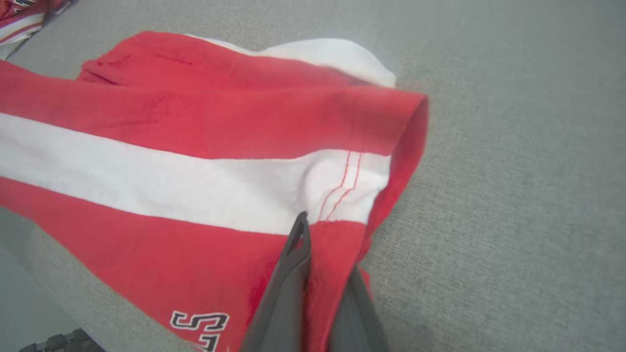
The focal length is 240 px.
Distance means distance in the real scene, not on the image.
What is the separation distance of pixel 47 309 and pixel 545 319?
0.30m

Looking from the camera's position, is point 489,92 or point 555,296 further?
point 489,92

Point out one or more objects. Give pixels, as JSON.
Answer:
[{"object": "garment", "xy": [195, 122]}]

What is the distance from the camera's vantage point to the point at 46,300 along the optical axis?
0.16 metres

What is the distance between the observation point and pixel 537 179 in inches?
4.68

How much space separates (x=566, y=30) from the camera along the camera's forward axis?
0.15m

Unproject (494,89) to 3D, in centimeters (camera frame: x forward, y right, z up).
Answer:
(14.1, 10.9, 6.4)

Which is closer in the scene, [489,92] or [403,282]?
[403,282]

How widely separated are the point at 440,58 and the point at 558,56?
0.243ft

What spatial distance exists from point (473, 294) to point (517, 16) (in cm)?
19.6

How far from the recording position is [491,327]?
0.339 feet

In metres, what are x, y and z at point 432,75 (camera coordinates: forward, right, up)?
(0.151, 0.076, 0.077)

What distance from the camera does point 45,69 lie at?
240mm

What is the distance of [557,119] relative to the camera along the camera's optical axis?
0.422 feet

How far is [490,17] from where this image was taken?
0.543ft

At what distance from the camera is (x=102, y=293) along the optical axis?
0.15 meters

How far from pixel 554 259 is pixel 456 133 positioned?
76 millimetres

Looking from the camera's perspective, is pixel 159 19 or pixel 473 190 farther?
pixel 159 19
